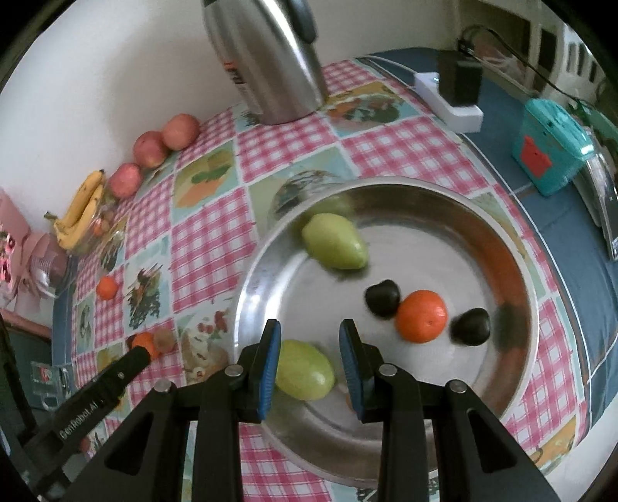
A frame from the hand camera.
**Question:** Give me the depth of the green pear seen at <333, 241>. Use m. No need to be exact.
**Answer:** approximately 0.17 m

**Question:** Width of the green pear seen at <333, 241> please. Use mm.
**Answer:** approximately 44 mm

